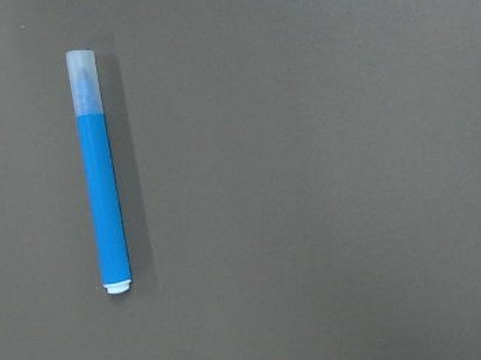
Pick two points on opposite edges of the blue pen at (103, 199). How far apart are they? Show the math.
Physical span ≈ 13.3 cm
Opposite edges: (79, 51), (118, 292)
Span in pixels = √((118 - 79)² + (292 - 51)²) = 244 px
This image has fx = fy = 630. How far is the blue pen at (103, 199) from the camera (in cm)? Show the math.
Depth = focal length × physical span / span in pixels = 630 × 13.3 / 244 = 34.3 cm
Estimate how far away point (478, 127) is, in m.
0.319
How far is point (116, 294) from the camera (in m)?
0.349
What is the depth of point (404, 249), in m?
0.325
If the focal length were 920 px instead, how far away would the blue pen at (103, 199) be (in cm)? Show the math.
Depth = focal length × physical span / span in pixels = 920 × 13.3 / 244 = 50.1 cm
